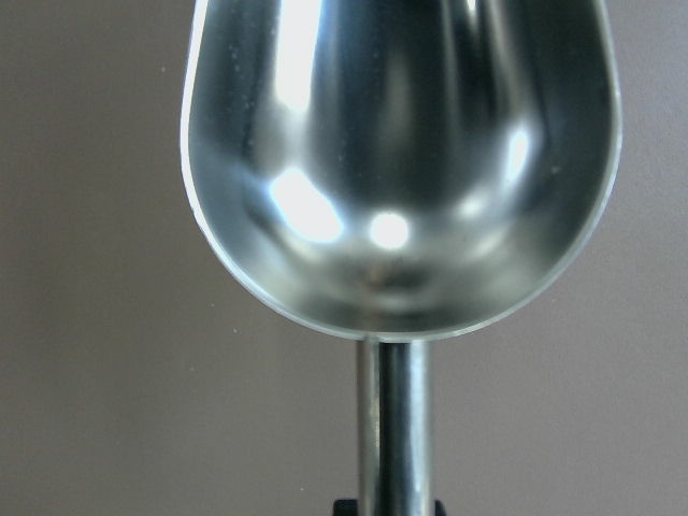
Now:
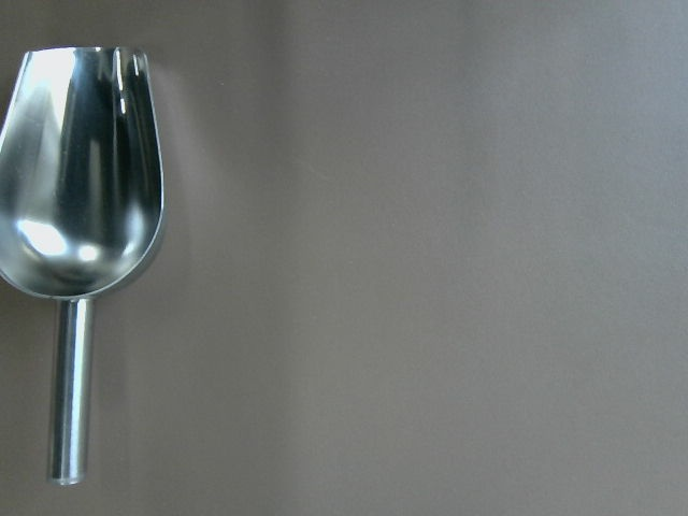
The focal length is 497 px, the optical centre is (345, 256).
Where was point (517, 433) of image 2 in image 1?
out of view
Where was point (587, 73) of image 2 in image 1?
out of view
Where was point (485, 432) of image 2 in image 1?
out of view
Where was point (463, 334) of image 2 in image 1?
out of view
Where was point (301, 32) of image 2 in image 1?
out of view
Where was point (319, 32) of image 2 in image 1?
out of view
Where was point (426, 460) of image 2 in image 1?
out of view
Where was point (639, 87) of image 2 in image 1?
out of view
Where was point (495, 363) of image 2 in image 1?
out of view
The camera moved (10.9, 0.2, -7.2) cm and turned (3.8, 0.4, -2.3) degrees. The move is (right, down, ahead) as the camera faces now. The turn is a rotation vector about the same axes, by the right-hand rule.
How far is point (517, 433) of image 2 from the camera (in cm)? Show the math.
In image 1: out of view, so can't triangulate
Depth by eye ≈ 29.5 cm
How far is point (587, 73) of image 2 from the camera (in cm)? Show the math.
In image 1: out of view, so can't triangulate
Depth by eye ≈ 28.1 cm
